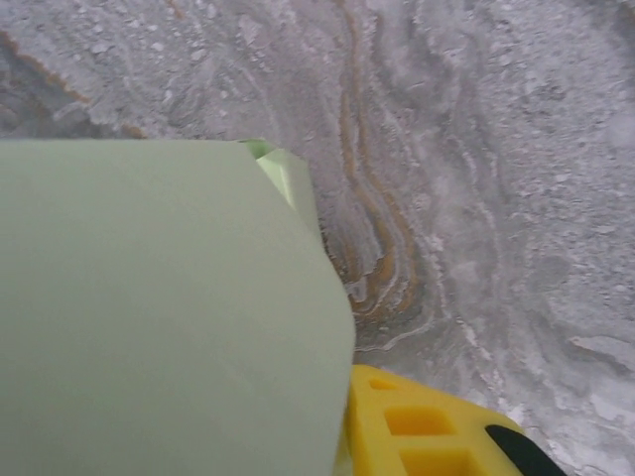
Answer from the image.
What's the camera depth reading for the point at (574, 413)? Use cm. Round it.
13 cm
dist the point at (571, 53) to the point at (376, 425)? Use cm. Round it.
14 cm
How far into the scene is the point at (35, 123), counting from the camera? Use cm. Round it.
15 cm
